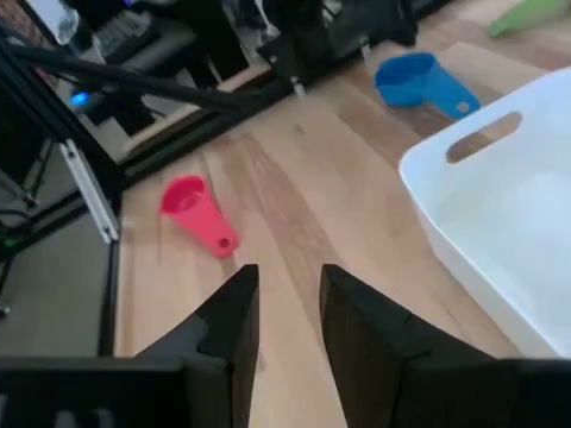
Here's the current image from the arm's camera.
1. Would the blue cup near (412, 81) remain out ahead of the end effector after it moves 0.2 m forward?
yes
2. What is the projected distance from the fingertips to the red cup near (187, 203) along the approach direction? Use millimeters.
335 mm
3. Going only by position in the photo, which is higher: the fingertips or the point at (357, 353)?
the fingertips
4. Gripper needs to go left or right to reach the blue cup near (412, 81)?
right
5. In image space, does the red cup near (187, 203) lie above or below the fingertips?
above
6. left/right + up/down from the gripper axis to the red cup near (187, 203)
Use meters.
left: 0.089 m / down: 0.090 m
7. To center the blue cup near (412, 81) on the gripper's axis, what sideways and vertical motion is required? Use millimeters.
right: 158 mm / up: 48 mm
